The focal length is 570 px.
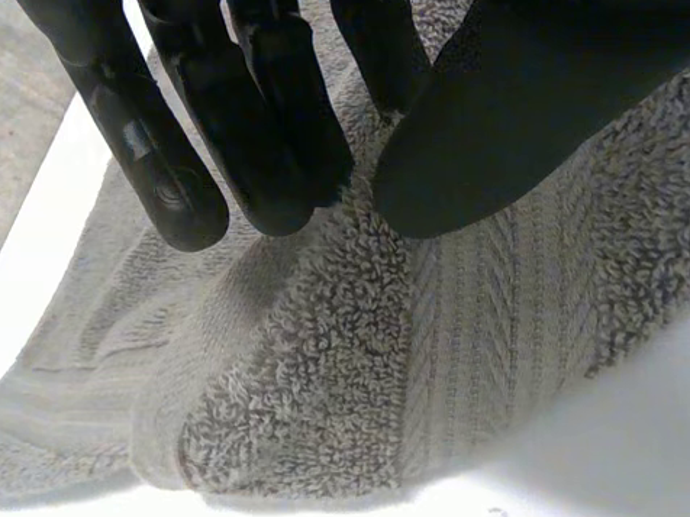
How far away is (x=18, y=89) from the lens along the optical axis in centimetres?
57.0

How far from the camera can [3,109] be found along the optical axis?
560 millimetres

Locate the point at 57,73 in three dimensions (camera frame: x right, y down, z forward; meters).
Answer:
(-0.307, -0.198, 0.595)

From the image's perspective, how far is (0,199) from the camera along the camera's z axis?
21.95 inches

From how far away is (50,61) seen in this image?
1.939 ft

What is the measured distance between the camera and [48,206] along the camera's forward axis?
1.721ft

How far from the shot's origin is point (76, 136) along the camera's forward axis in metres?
0.551

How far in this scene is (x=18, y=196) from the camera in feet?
1.865

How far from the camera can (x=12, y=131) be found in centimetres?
56.5

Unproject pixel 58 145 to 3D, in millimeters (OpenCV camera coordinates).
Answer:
(-293, -116, 575)

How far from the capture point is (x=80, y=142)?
0.537 m
